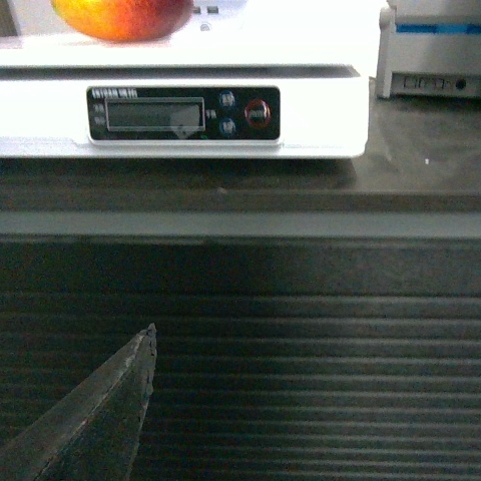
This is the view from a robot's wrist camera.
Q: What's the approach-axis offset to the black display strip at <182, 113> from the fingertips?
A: 20.9 centimetres.
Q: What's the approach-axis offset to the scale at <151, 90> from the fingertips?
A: 21.4 centimetres.
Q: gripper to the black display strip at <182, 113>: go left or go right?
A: Left.
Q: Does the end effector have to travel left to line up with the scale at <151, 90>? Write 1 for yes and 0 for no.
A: 1
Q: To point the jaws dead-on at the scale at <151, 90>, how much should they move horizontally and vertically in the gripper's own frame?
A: Left by 9.8 centimetres; up by 2.7 centimetres.
